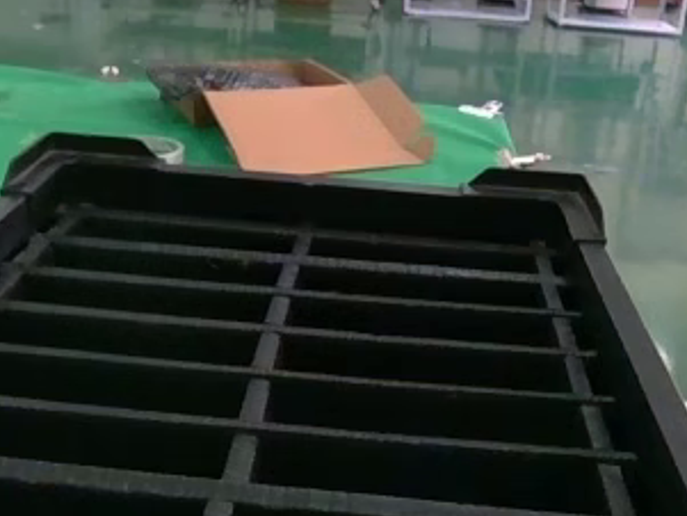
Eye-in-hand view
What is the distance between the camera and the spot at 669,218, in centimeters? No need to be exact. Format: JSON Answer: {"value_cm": 320}
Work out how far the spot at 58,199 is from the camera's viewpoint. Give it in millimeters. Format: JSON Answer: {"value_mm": 531}
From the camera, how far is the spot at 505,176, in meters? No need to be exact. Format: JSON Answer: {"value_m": 0.54}
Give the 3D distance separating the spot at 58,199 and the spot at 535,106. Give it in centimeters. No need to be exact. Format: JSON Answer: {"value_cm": 402}
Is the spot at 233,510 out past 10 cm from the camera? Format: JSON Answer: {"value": true}
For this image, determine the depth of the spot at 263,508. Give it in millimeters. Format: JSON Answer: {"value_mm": 320}
